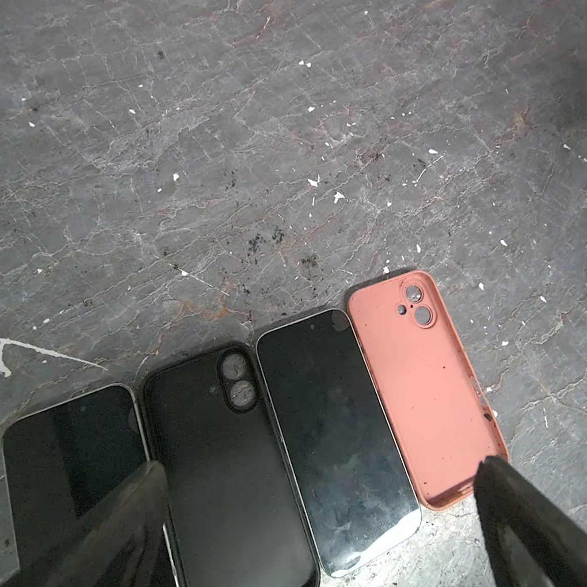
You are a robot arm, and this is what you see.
To get the reddish-brown case at (437,408) more centred, should the arm rotate the camera a bit right?
yes
Suppose the reddish-brown case at (437,408) and a cup placed at the exact middle of the image trade positions. Which way does the reddish-brown case at (437,408) travel, left or right?
left
